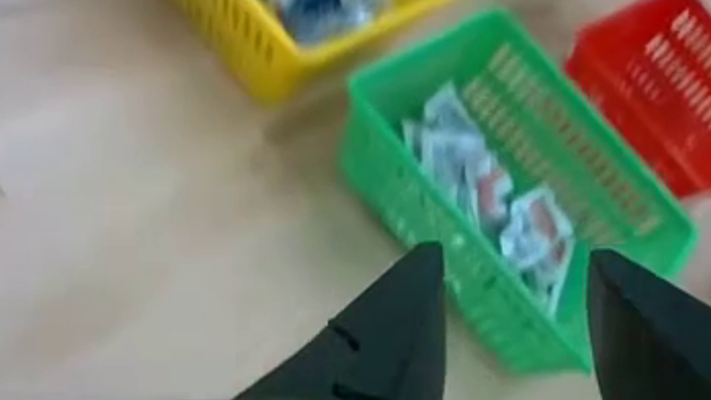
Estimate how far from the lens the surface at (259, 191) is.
11.7 in.
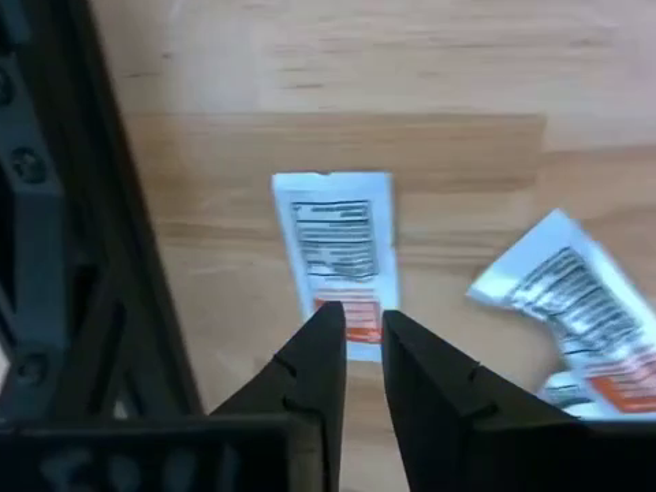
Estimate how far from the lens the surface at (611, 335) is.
4.7 in.
